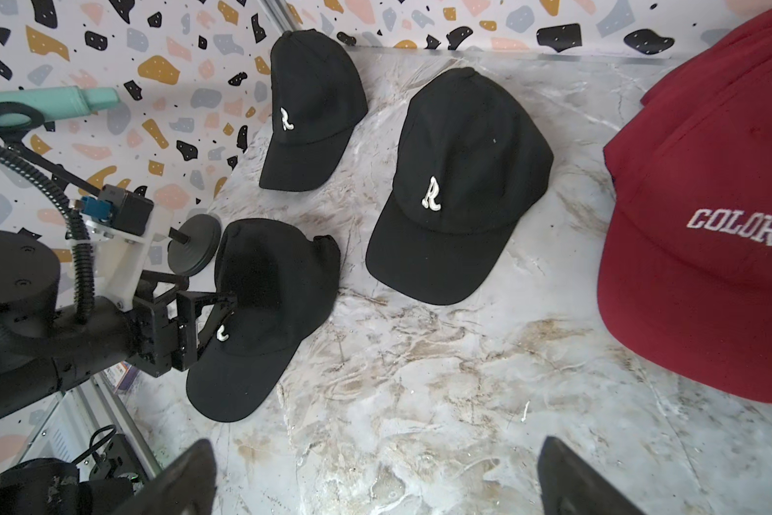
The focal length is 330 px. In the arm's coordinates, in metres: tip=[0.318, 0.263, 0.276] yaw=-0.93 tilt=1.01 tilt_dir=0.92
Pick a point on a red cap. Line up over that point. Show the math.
Red cap: pixel (725, 291)
Where the gripper would land: (492, 456)
Offset right in the image ≈ 0.193 m
Offset up in the image ≈ 0.106 m
Image right, in the arm's axes = (cos(yaw), sin(yaw)) = (cos(-0.93), sin(-0.93)) = (0.598, -0.802)
Image up, in the arm's axes = (-sin(yaw), cos(yaw)) = (0.802, 0.598)
Move = offset right × image right + offset up × image up = 0.193 × (0.598, -0.802) + 0.106 × (0.802, 0.598) = (0.200, -0.091) m
Goal = tip + move = (0.318, 0.263) + (0.200, -0.091) = (0.518, 0.172) m
Length of the move = √(0.200² + (-0.091)²) = 0.220 m
Lined up already (within 0.02 m)? 0.220 ≥ 0.02, so no
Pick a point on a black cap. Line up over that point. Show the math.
Black cap: pixel (474, 152)
Where the gripper would land: (492, 456)
Offset right in the image ≈ 0.030 m (as if seen from straight overhead; perspective puts the point's pixel left of the landing spot)
Offset up in the image ≈ 0.279 m
Image right, in the arm's axes = (cos(yaw), sin(yaw)) = (cos(-0.93), sin(-0.93)) = (0.598, -0.802)
Image up, in the arm's axes = (-sin(yaw), cos(yaw)) = (0.802, 0.598)
Move = offset right × image right + offset up × image up = 0.030 × (0.598, -0.802) + 0.279 × (0.802, 0.598) = (0.242, 0.143) m
Goal = tip + move = (0.318, 0.263) + (0.242, 0.143) = (0.560, 0.406) m
Length of the move = √(0.242² + 0.143²) = 0.281 m
Lined up already (within 0.02 m)? 0.281 ≥ 0.02, so no
